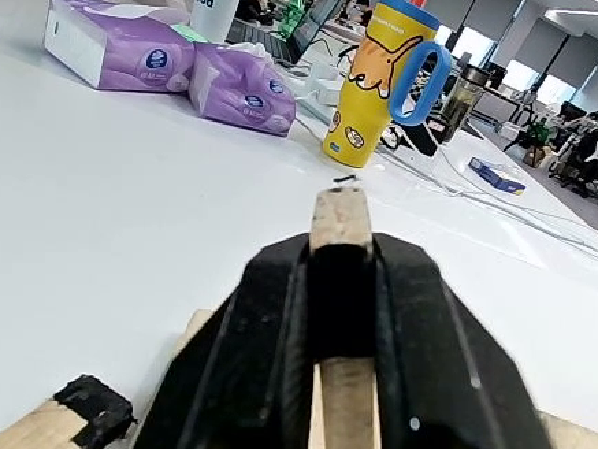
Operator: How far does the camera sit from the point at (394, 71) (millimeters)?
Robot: Approximately 493 mm.
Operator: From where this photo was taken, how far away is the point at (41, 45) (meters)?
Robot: Somewhere near 0.485 m.
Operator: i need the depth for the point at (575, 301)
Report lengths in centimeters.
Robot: Looks like 45.7 cm.
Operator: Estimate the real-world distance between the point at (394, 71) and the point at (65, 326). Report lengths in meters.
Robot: 0.435 m or so.
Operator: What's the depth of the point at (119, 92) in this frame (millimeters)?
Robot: Roughly 463 mm from the viewpoint.
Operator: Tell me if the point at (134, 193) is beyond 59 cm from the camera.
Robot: no
